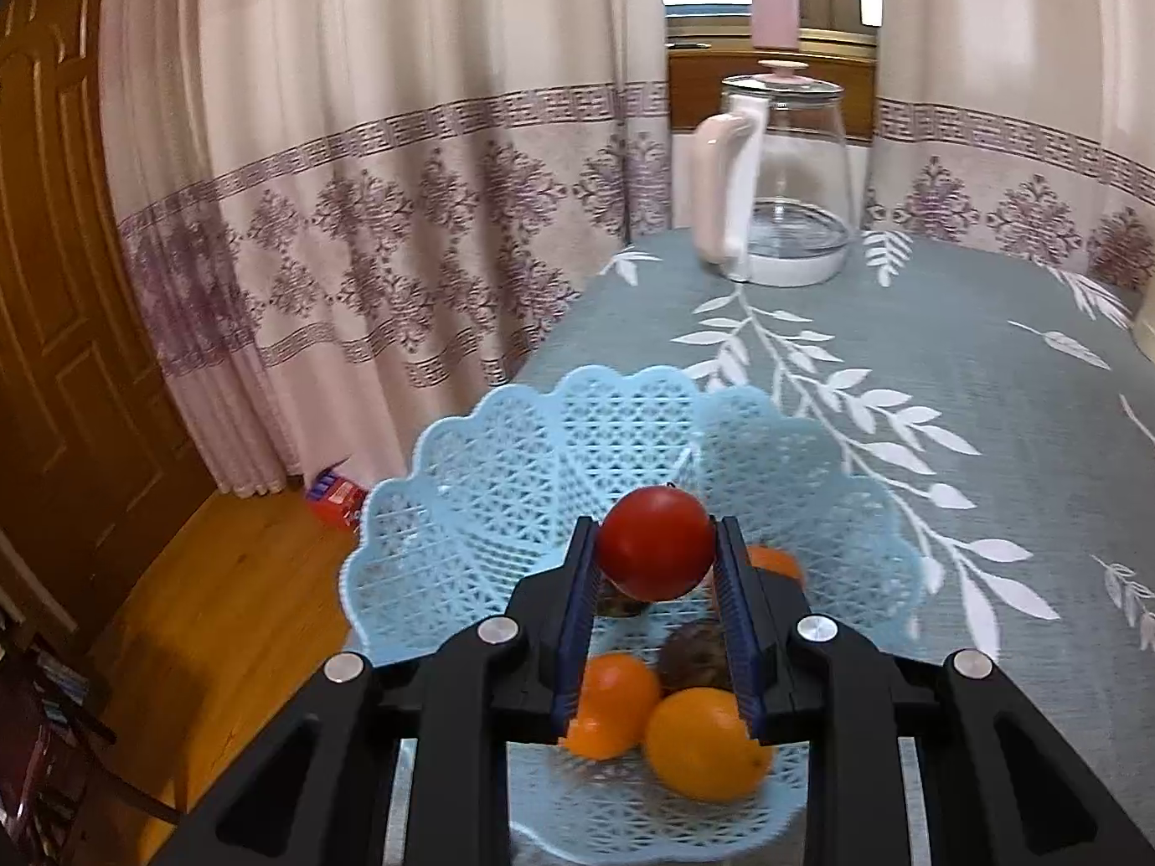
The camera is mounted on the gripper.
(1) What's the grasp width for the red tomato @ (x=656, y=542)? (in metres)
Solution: 0.026 m
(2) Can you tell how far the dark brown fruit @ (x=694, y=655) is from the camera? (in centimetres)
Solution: 17.0 cm
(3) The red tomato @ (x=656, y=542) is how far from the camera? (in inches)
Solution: 4.2 in
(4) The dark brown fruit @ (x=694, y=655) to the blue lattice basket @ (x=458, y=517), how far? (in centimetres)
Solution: 11.8 cm
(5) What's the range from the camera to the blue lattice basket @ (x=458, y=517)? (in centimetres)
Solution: 21.4 cm
